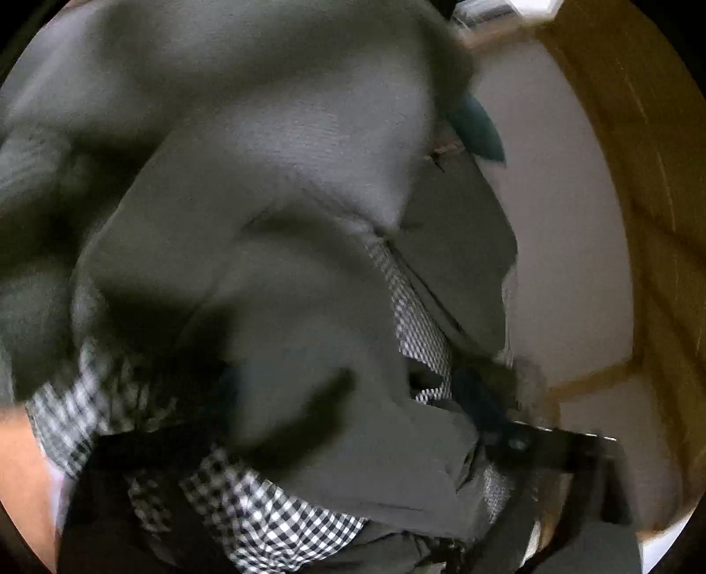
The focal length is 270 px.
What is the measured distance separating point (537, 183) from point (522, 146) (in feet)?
0.571

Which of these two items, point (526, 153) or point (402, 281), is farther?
point (526, 153)

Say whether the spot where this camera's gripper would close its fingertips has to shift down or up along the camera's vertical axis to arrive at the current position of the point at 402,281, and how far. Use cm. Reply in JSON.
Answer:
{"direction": "up", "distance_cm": 5.9}

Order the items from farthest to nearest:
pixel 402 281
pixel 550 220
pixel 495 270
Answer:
pixel 550 220
pixel 495 270
pixel 402 281

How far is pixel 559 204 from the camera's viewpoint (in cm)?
89.7

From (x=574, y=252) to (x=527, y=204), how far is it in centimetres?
34.2

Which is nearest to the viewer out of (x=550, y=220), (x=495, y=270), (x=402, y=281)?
(x=402, y=281)

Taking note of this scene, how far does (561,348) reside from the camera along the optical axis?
117.7cm

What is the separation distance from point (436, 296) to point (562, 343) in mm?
1251

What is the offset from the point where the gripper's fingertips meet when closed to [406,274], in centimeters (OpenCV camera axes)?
(10.2, -7.2, 35.4)

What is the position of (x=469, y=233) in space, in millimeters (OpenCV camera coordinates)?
(281, -146, 583)

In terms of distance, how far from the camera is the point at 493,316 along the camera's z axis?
23.90 inches

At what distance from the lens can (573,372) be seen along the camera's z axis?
1.197m

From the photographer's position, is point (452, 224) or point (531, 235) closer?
point (452, 224)

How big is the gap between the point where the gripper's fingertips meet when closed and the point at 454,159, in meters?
0.647

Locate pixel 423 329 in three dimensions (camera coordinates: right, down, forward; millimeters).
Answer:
(134, 62, 481)

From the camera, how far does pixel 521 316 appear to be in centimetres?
121.5

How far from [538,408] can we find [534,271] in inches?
27.16

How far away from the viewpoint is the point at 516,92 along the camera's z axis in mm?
745

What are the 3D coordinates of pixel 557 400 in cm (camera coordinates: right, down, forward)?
(131.2, 66.2, 125.0)

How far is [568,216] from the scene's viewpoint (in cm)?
89.9

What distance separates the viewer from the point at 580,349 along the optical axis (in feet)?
3.677

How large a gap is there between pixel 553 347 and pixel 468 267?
115.7cm

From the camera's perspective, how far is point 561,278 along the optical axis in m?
1.038

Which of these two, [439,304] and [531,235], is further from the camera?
[531,235]

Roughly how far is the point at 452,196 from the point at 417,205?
0.136 metres
